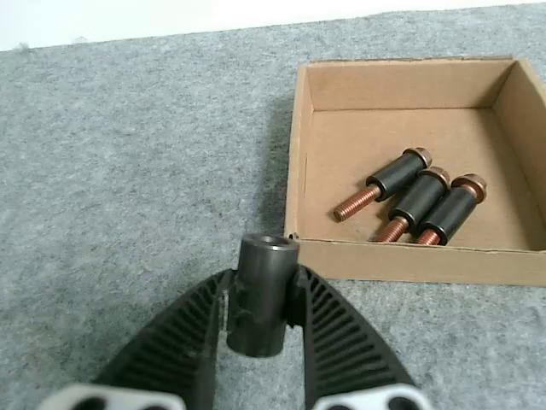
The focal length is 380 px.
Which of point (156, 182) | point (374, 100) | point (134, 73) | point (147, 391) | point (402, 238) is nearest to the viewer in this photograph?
point (147, 391)

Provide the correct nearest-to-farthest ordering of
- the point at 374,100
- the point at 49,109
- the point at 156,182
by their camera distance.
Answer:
the point at 156,182
the point at 374,100
the point at 49,109

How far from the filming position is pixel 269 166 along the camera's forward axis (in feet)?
0.891

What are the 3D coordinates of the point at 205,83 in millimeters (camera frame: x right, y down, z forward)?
(-70, -109, 346)

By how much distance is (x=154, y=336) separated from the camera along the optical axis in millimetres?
88

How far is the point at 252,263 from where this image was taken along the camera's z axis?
0.391 ft

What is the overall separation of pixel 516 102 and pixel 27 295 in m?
0.329

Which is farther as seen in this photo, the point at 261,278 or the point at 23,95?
the point at 23,95

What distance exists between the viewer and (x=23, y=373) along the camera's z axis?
18.9 cm

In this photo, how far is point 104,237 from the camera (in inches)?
9.47

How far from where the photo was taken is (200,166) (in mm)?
276

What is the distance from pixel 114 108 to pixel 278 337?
0.281 m

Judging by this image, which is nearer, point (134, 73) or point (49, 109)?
point (49, 109)

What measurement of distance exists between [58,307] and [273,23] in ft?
1.103

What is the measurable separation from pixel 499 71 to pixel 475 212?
0.366 ft

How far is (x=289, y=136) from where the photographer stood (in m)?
0.291

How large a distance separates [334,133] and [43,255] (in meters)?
0.209

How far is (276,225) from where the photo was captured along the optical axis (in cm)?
23.8

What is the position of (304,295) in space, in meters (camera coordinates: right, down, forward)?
(0.006, 0.026, 0.112)

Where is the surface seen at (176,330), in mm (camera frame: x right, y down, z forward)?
(-25, 30, 92)

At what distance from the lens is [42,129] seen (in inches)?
12.49

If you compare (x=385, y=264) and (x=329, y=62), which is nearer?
(x=385, y=264)

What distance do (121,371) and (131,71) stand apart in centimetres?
35.1
